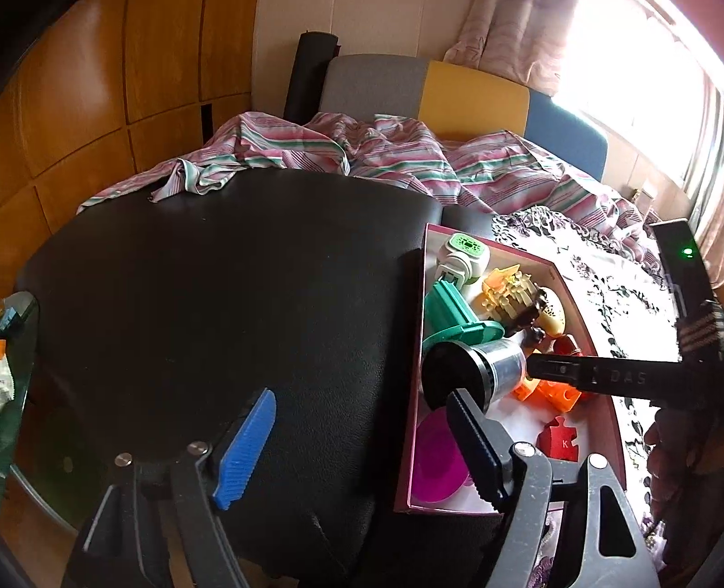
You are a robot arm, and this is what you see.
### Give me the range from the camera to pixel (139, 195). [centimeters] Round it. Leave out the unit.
46

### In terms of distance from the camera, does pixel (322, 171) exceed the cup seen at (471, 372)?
Yes

